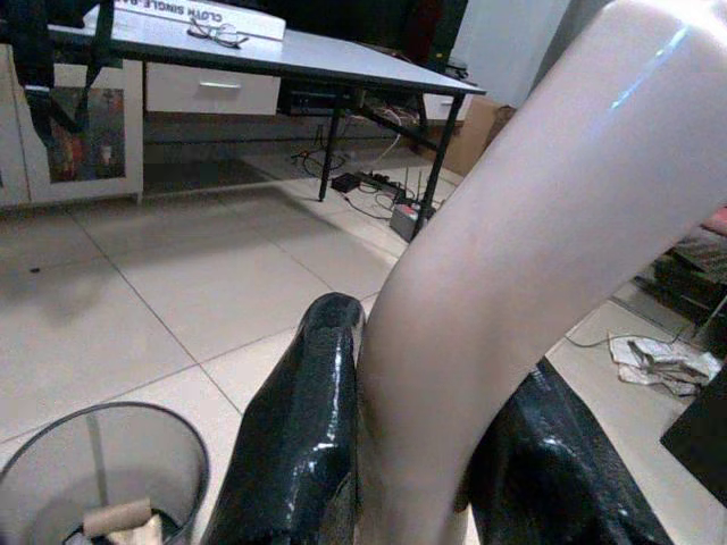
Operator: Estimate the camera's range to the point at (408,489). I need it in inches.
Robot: 2.7 in
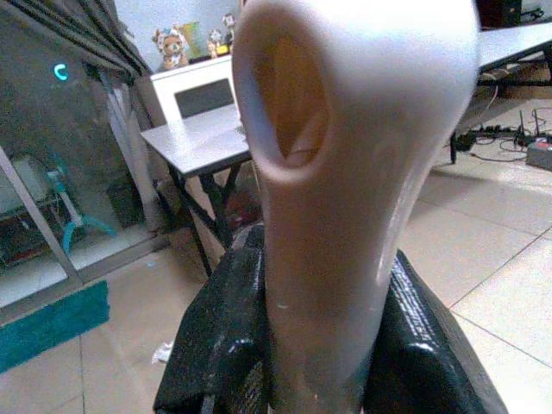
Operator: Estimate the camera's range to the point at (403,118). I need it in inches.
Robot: 2.6 in
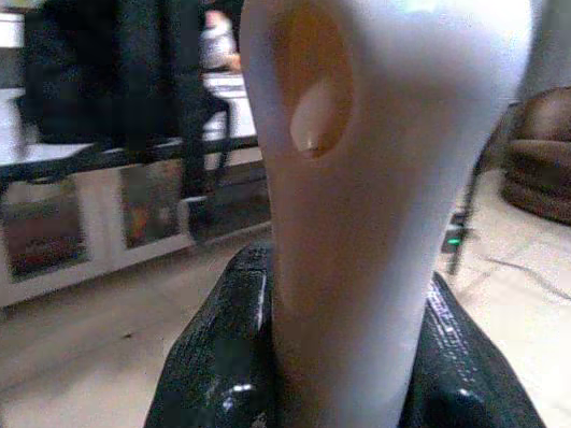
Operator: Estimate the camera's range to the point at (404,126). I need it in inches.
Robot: 2.8 in
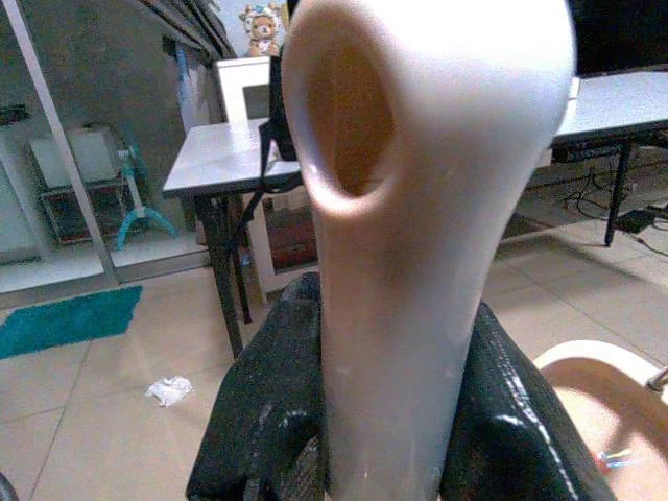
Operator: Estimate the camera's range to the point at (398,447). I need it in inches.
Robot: 2.5 in
